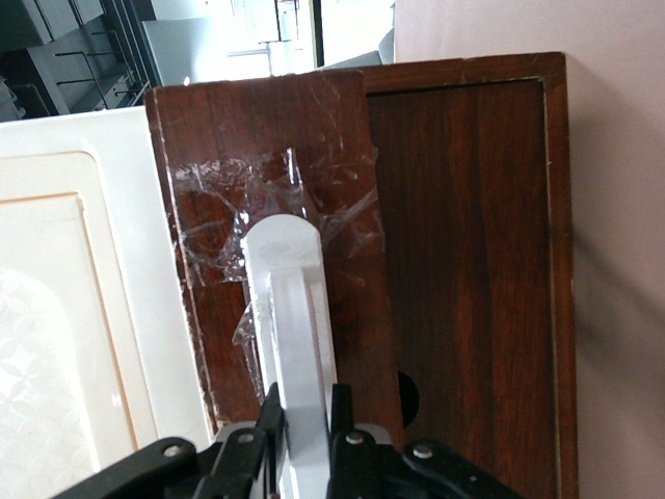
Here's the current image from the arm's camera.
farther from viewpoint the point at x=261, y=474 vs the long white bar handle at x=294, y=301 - the long white bar handle at x=294, y=301
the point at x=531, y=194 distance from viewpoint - 220 millimeters
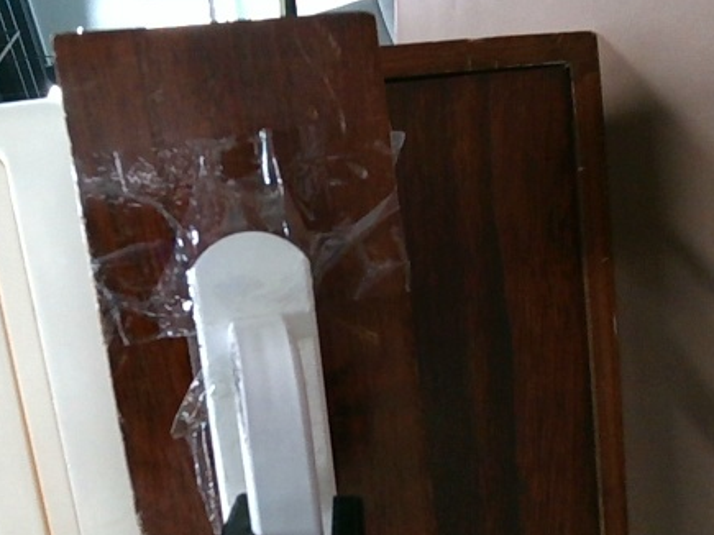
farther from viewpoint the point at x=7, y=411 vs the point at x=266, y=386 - the point at x=7, y=411
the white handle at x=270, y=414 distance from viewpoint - 136 millimeters
